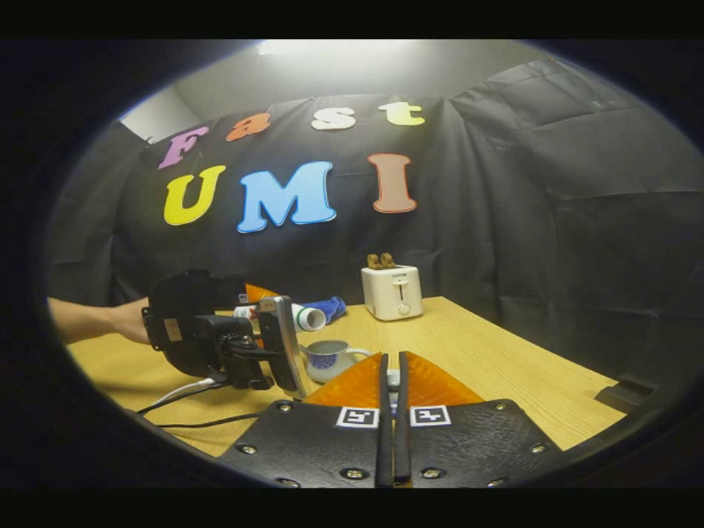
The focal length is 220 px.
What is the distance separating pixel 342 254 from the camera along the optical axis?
783mm

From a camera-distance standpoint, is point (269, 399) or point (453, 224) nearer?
point (269, 399)

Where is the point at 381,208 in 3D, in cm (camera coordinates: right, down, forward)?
(10.2, -22.7, 77.2)

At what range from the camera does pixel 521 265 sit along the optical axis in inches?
21.44

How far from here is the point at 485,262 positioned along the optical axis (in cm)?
65.3

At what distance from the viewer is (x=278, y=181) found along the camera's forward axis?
763mm

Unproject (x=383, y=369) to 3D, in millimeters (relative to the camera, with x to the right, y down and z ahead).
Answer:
(16, 65, 107)

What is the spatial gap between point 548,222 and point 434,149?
55.6cm

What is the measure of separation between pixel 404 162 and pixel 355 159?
189 millimetres

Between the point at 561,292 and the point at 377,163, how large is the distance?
0.814 meters

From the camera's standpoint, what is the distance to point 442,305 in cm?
66.1

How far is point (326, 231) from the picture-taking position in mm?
778

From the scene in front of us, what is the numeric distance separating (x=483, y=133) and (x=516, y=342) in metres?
0.820

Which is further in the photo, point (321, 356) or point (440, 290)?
point (440, 290)

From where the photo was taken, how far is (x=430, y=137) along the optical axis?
2.465 ft

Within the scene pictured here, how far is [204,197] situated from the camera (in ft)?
2.239

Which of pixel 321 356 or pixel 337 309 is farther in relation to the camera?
pixel 337 309
